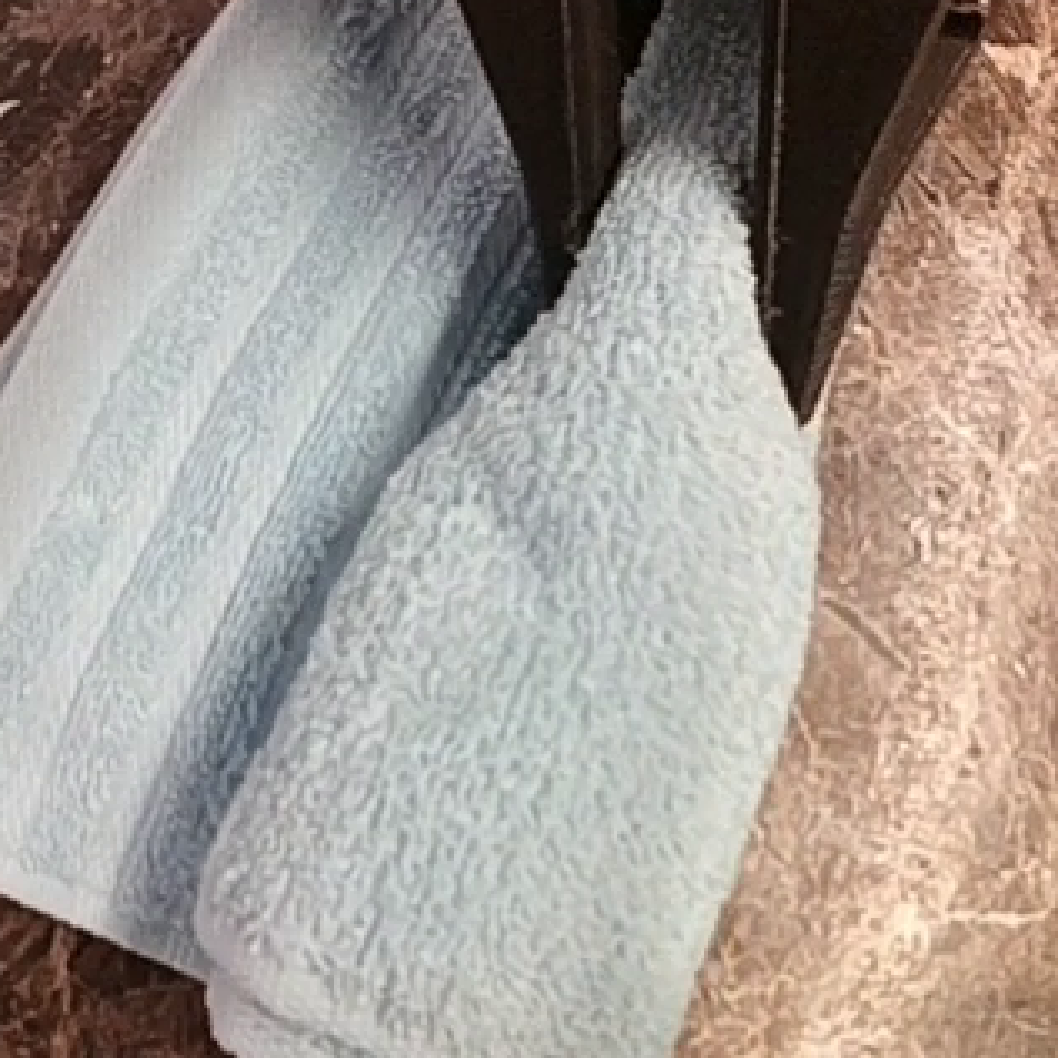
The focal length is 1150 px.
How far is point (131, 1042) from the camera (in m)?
0.151
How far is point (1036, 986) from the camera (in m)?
0.170
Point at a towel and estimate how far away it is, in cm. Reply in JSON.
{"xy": [488, 826], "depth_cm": 11.0}
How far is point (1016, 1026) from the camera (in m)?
0.168
